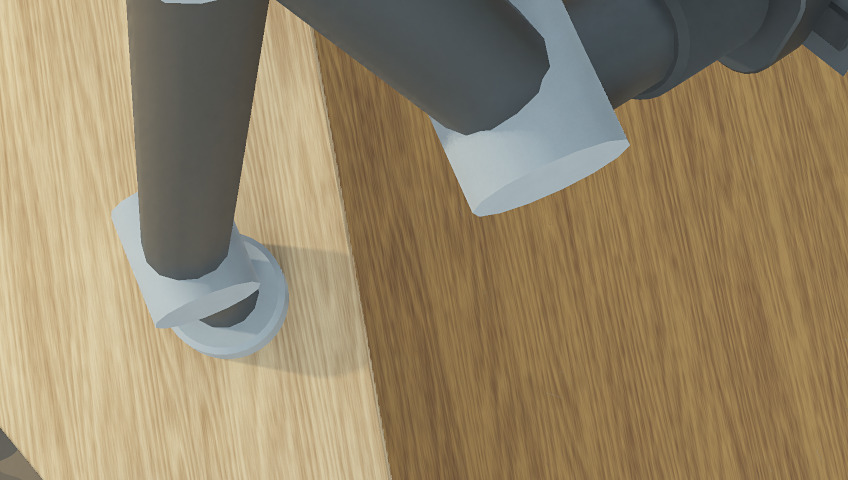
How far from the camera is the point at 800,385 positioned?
1.69 meters

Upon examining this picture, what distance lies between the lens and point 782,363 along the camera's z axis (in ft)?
5.56

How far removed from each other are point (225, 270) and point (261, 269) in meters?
0.18

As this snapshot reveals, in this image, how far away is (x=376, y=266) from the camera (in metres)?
1.72

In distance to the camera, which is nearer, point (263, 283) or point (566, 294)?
point (263, 283)

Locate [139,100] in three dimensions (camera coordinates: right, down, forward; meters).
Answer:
(-0.105, -0.051, 0.561)

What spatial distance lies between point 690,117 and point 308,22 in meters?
1.33

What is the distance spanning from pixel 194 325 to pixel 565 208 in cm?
81.8

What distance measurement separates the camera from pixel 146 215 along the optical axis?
71.1 centimetres

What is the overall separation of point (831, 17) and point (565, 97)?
6.99 inches

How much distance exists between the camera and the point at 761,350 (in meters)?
1.70

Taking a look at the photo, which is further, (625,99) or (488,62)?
(625,99)

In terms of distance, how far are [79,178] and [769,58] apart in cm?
54.7

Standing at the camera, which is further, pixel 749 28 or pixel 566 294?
pixel 566 294

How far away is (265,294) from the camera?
38.47 inches

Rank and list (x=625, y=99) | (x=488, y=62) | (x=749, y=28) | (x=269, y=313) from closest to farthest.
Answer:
(x=488, y=62) < (x=625, y=99) < (x=749, y=28) < (x=269, y=313)

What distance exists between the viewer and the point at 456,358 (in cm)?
169.6

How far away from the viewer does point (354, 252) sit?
1718 millimetres

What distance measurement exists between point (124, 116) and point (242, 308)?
7.12 inches

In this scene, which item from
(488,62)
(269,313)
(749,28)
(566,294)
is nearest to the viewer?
(488,62)

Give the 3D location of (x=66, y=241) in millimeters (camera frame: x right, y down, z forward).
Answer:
(-239, 1, 1019)

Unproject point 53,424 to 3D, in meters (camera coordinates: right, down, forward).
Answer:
(-0.242, 0.121, 0.997)

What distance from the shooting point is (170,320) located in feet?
2.69
